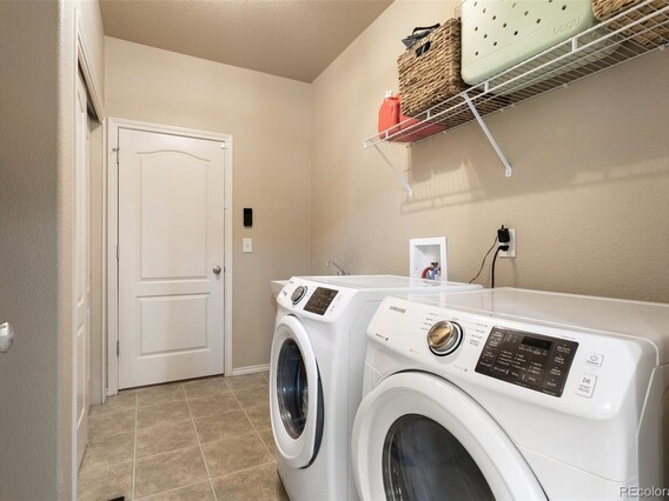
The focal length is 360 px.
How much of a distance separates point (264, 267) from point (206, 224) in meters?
0.60

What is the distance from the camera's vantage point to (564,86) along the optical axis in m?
1.34

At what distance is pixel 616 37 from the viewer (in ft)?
3.52

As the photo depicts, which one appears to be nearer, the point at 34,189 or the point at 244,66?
the point at 34,189

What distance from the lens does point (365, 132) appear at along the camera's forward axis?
97.1 inches

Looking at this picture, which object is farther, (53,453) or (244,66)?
(244,66)

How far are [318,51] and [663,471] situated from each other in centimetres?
291

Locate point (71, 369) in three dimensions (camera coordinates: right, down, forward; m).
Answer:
(-1.02, 0.46, 1.35)

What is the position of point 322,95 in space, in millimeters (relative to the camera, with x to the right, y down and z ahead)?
(-109, -1315, 3068)

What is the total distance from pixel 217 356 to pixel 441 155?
2.27 meters

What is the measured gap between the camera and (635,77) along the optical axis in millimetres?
1172

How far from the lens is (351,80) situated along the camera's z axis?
104 inches

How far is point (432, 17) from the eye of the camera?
6.17ft

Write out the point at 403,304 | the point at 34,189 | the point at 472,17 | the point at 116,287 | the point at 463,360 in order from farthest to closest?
1. the point at 116,287
2. the point at 472,17
3. the point at 34,189
4. the point at 403,304
5. the point at 463,360

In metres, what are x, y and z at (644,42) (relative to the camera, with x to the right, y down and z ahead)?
(0.90, -0.60, 1.09)

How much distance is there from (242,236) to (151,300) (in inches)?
33.2

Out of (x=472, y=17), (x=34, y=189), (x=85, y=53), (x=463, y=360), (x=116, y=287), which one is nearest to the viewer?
(x=463, y=360)

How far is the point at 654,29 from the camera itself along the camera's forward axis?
3.35 feet

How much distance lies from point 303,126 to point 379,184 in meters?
1.26

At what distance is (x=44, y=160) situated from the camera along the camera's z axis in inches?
44.7

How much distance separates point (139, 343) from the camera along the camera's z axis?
104 inches

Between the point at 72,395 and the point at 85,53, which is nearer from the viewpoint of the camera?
the point at 72,395

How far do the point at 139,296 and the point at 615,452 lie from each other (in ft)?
9.22
